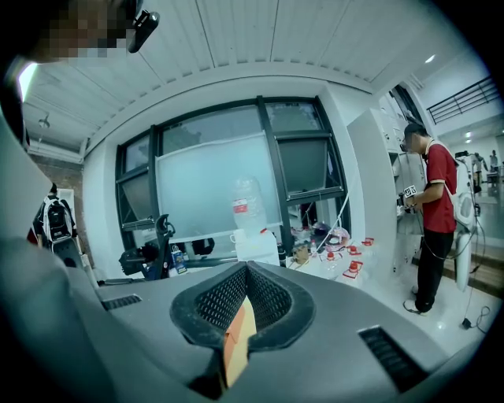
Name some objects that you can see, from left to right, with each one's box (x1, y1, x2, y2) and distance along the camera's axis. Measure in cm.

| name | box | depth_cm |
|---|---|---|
| white mug | [230, 229, 246, 243] | 83.7 |
| clear plastic water jug | [232, 176, 266, 237] | 85.9 |

